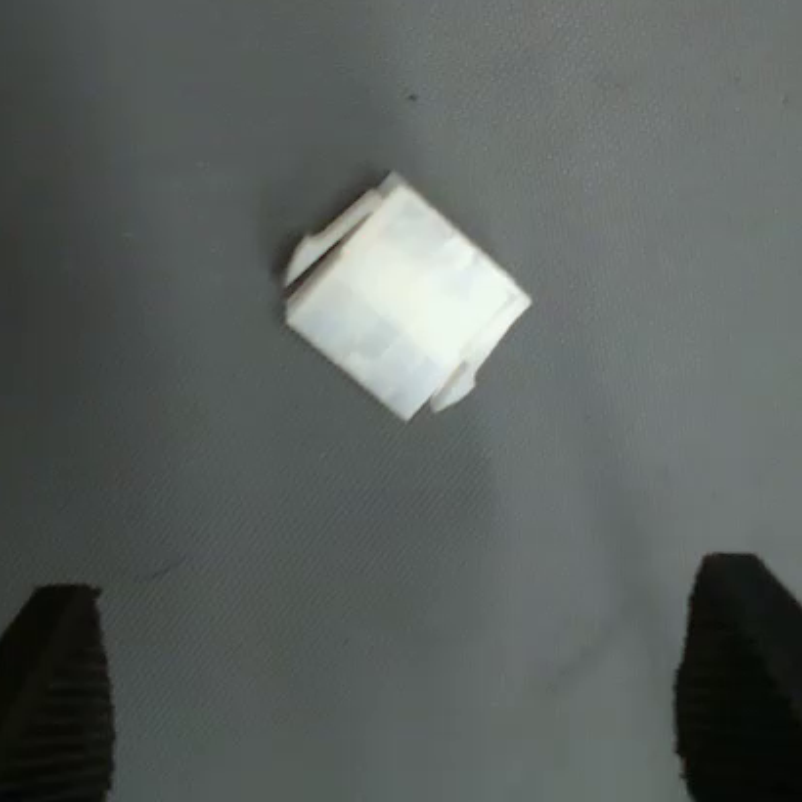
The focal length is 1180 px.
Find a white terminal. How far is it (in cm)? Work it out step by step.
Location: (405, 296)
Opposite edges: (321, 230), (477, 370)
Apparent size = √((477 - 321)² + (370 - 230)²) = 210 px
Physical size ≈ 2.9 cm
Depth = focal length × physical size / apparent size = 1180 × 2.9 / 210 = 16.3 cm
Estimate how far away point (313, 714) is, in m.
0.190
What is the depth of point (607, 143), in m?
0.169
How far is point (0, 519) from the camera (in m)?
0.177
